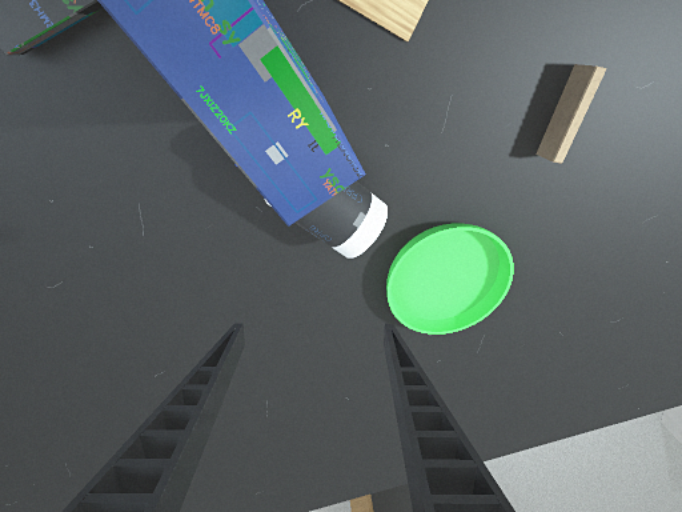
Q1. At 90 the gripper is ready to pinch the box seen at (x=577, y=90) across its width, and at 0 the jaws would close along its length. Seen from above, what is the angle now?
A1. About 80°.

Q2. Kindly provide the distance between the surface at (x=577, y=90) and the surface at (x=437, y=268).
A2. About 16.0 cm.

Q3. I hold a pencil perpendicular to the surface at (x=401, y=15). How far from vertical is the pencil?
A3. About 0°.

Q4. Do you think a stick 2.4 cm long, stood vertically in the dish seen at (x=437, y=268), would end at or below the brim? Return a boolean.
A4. False

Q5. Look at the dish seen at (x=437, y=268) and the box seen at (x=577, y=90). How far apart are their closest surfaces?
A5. About 6.5 cm.

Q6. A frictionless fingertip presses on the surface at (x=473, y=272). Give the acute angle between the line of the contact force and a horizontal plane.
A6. About 90°.

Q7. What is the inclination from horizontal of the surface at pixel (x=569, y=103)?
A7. About 90°.

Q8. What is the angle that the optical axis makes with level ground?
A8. About 59°.

